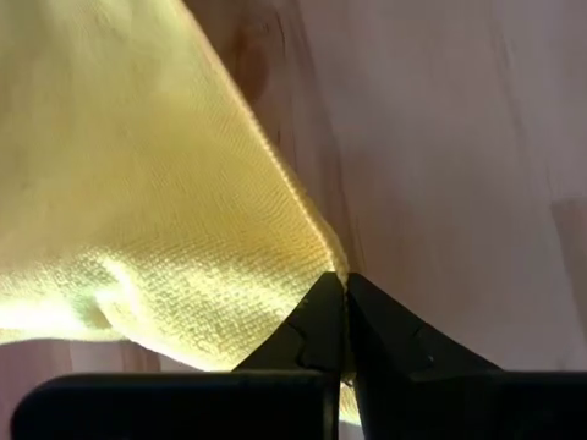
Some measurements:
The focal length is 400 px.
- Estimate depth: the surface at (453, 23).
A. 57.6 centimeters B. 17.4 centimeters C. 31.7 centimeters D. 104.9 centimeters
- B
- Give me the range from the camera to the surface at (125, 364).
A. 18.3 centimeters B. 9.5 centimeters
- A
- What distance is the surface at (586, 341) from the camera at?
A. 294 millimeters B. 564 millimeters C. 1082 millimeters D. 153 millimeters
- D
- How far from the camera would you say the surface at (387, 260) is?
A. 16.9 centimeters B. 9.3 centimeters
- A
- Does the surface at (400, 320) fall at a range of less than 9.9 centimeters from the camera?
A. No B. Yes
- B
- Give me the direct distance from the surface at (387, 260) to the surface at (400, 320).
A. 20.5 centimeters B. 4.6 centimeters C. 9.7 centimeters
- C
